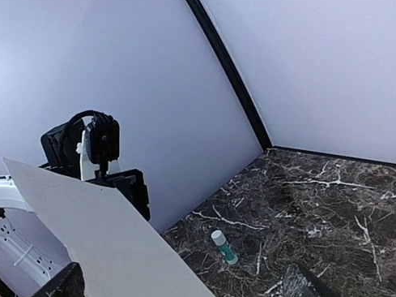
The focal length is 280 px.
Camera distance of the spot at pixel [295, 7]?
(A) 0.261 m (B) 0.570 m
(B) 0.570 m
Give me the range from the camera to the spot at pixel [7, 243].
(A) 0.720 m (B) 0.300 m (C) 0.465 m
(C) 0.465 m
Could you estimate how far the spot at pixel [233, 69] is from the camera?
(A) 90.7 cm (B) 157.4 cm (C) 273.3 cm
(A) 90.7 cm
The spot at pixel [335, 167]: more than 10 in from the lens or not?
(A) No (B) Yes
(B) Yes
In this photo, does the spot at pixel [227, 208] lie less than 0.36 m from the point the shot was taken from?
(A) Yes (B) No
(B) No
